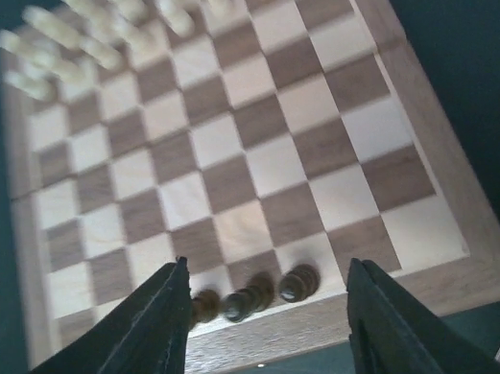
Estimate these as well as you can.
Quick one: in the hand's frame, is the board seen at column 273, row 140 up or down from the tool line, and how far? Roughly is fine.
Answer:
down by 2 centimetres
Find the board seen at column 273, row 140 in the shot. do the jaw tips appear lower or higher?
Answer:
lower
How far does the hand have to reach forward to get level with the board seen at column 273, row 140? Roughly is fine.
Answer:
13 centimetres
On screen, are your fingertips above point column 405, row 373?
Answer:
yes
